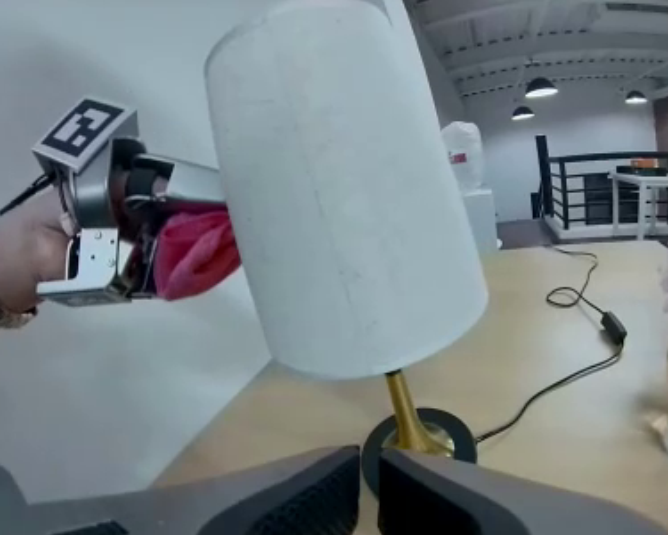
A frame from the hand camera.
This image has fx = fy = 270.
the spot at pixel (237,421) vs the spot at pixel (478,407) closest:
spot at pixel (478,407)
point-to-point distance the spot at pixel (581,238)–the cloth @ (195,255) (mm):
3919
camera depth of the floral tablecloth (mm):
not in this picture
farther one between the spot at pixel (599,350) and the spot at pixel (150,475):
spot at pixel (150,475)
